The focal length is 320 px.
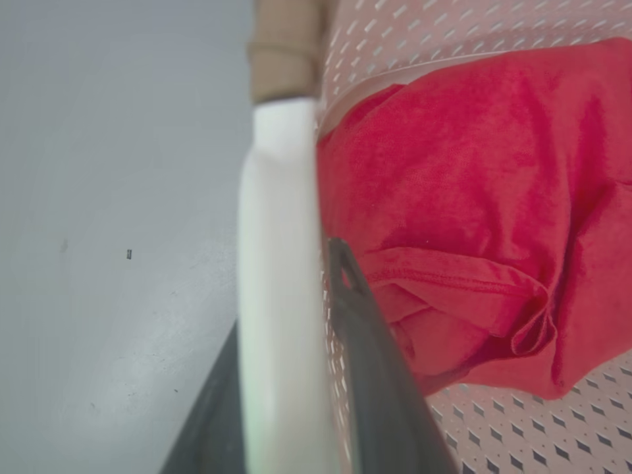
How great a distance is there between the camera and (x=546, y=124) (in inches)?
7.81

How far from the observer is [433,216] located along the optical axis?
215 millimetres

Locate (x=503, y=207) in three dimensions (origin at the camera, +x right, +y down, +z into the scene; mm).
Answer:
(123, -20, 208)

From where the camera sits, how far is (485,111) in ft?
0.67

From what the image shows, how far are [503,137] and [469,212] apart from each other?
5.3cm

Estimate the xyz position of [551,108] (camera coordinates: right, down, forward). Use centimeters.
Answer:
(15.0, -8.2, 19.6)

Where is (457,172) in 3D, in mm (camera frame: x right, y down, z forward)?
(94, -43, 211)

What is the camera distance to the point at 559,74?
0.19 metres

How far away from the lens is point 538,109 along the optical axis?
0.20 m

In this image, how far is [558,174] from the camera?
197 mm

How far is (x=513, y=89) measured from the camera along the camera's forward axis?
200 mm

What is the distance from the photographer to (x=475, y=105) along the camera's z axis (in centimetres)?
20.6

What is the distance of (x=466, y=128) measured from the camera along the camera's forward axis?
0.21 meters

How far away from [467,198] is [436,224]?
2.6cm
